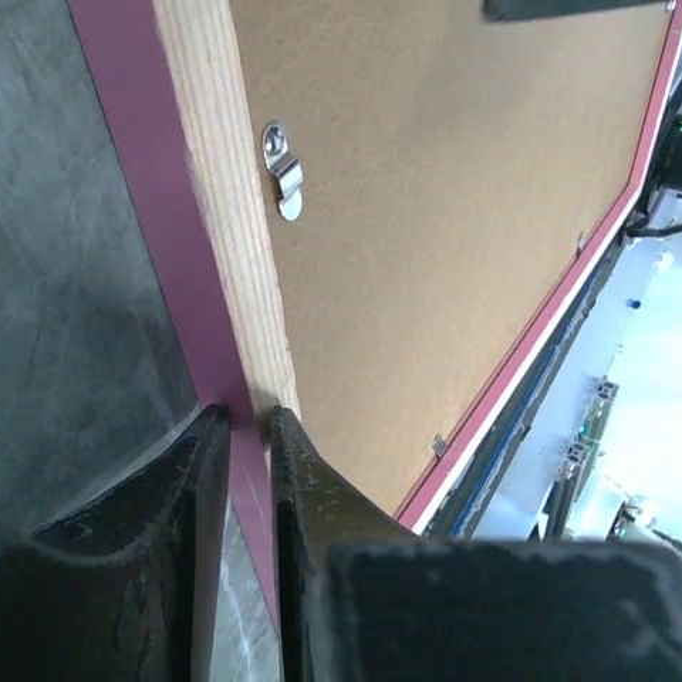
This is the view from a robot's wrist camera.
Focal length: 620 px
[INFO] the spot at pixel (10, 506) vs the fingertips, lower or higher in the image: Lower.
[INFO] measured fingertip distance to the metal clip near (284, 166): 5.9 centimeters.
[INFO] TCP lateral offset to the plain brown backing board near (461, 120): 6.8 centimeters to the right.
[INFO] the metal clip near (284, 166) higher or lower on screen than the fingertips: Higher.
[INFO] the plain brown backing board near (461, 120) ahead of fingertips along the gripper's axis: 10.7 centimeters.
